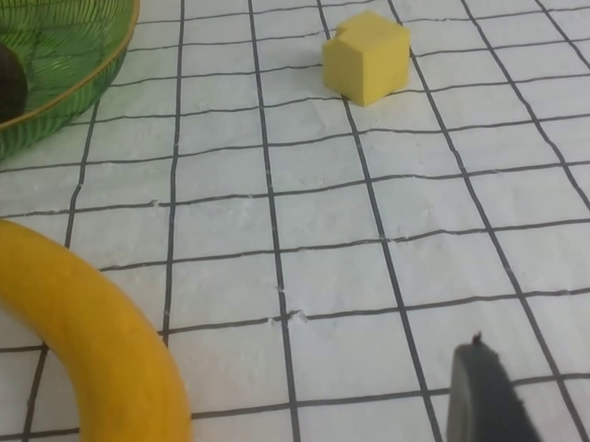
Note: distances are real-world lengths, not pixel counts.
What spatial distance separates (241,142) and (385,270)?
0.387 ft

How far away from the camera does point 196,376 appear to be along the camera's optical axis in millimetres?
258

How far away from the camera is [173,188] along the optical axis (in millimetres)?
343

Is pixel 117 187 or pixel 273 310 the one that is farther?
pixel 117 187

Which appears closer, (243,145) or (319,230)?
(319,230)

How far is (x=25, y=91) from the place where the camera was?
377 mm

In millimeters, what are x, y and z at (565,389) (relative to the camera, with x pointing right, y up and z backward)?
(94, -59, -243)

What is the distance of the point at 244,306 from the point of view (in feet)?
0.925

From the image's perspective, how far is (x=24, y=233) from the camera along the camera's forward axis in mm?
283

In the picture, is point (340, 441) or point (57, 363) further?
point (57, 363)

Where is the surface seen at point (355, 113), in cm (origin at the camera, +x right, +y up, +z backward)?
(3.3, 5.8, -37.8)

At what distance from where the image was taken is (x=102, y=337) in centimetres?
22.7

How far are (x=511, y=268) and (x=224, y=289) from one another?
4.66 inches

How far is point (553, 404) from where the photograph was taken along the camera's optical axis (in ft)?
0.785

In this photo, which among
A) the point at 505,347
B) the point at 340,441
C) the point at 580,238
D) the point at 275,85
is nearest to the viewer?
the point at 340,441

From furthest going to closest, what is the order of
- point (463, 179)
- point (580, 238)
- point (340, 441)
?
point (463, 179), point (580, 238), point (340, 441)

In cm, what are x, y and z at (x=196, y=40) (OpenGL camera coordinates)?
(-6.4, 11.8, -45.4)

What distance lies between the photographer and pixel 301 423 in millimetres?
241

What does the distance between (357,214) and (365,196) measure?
1.3cm

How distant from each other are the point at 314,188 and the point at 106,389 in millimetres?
156

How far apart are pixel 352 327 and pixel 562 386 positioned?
0.077 m

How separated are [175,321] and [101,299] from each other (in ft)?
0.142

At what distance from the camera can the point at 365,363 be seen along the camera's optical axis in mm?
257
